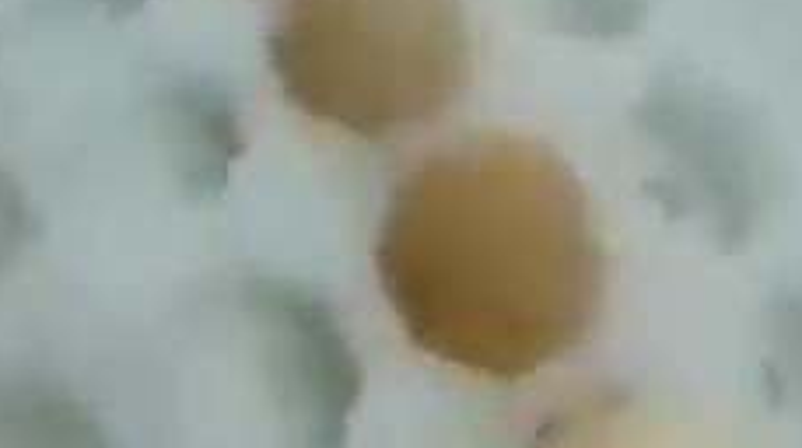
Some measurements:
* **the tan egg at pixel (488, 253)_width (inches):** 1.5
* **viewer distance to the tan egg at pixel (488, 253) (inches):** 4.8
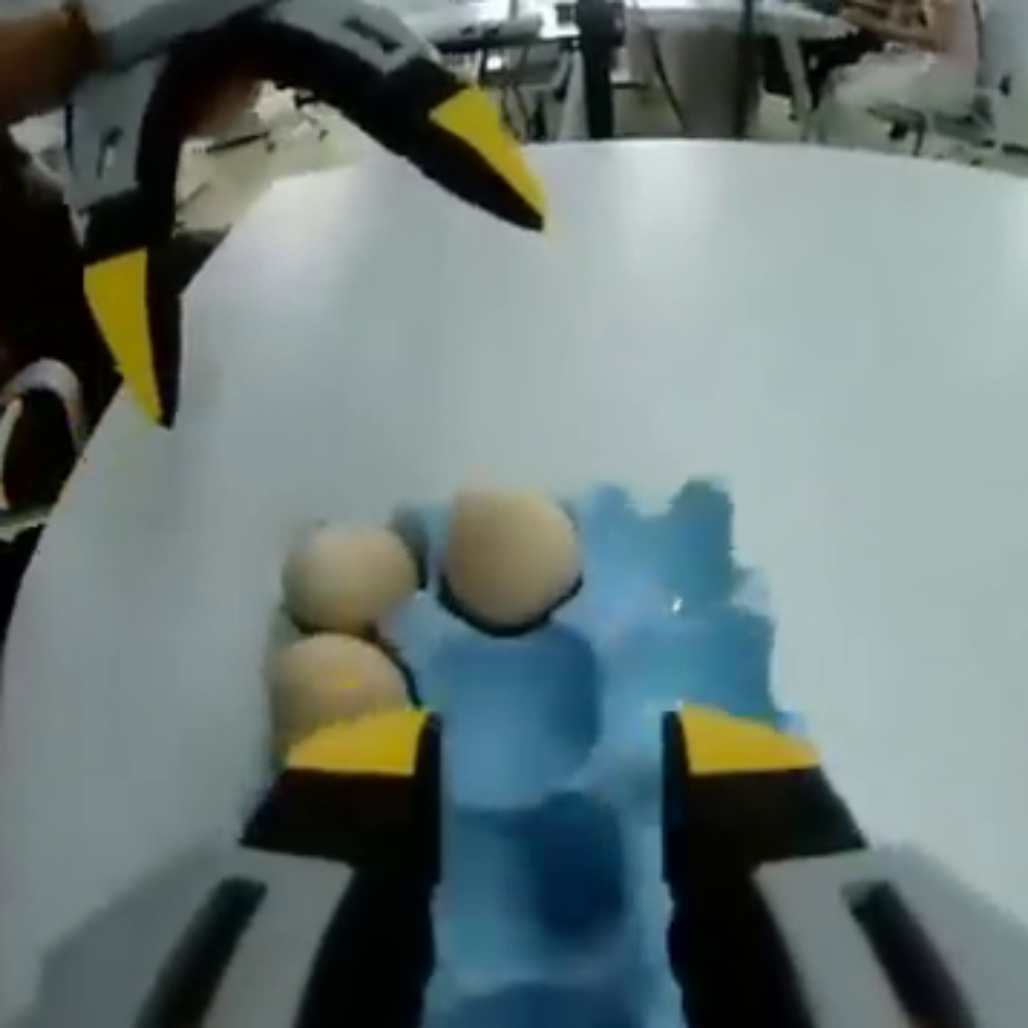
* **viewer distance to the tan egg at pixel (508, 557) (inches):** 6.3
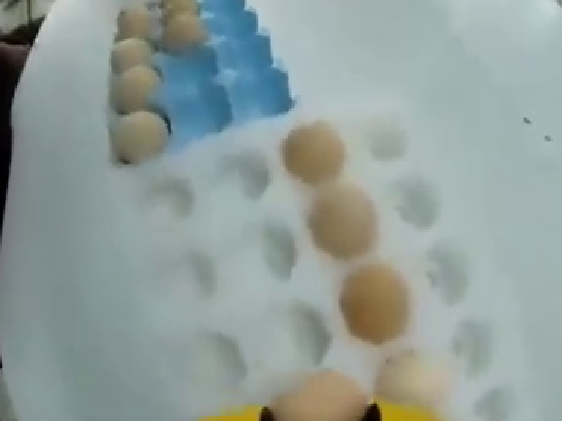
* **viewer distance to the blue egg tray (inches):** 8.1
